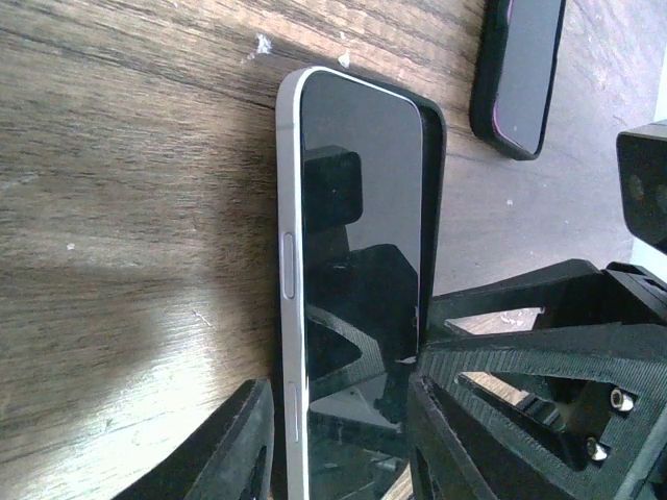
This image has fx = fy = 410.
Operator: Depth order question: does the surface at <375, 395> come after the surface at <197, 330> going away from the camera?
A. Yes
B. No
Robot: A
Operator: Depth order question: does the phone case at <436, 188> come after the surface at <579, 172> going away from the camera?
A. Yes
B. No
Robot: B
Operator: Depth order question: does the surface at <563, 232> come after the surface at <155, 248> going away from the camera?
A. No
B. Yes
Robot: B
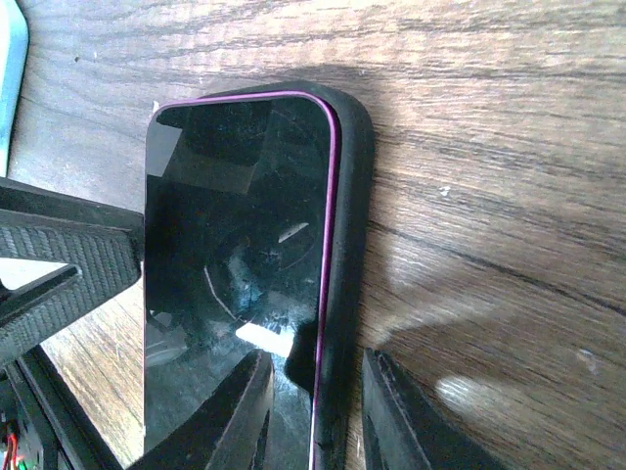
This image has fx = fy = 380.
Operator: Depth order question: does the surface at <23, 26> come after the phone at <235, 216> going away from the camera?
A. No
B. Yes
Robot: B
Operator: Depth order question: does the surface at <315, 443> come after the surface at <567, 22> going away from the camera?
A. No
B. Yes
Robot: B
